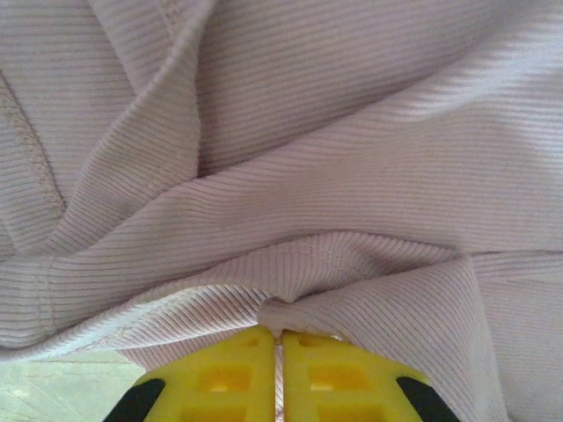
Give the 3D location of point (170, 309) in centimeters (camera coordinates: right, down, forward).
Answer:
(-2.8, 2.6, 9.1)

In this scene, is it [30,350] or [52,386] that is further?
[52,386]

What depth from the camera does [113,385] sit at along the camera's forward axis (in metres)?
0.129

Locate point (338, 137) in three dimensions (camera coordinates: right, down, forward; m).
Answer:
(0.015, -0.018, 0.085)

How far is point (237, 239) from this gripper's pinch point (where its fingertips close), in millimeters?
30

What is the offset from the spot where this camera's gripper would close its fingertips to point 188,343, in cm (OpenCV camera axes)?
(-2.7, 0.5, 1.2)

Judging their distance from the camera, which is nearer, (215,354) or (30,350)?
(215,354)

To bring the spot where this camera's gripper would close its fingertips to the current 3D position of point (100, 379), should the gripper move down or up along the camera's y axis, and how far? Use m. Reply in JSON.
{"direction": "down", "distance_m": 0.027}

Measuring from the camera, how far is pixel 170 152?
8.5 cm

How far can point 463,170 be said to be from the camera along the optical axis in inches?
3.66

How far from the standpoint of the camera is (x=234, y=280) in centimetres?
8.6

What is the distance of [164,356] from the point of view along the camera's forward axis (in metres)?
0.108

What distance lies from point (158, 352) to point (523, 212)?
117mm

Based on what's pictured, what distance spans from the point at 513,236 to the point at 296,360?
7.6 centimetres

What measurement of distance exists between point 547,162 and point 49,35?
13.2cm

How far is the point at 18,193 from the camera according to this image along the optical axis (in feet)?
0.315

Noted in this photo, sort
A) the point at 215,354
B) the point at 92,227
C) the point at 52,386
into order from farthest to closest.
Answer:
the point at 52,386 > the point at 92,227 > the point at 215,354

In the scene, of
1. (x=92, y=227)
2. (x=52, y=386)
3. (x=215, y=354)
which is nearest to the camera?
(x=215, y=354)

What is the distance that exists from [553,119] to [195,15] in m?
0.090

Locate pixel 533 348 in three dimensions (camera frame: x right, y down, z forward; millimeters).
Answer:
(92, 49, 122)

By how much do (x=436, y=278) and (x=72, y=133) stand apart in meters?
0.106

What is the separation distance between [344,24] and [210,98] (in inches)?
1.40

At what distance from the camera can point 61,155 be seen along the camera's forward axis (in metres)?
0.094

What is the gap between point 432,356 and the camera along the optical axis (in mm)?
88

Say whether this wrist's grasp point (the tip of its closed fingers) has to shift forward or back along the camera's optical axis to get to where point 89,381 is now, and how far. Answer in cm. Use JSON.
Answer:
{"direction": "forward", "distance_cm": 3.5}

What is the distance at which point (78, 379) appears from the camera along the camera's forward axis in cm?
12.7

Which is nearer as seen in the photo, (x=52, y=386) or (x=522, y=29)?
(x=522, y=29)
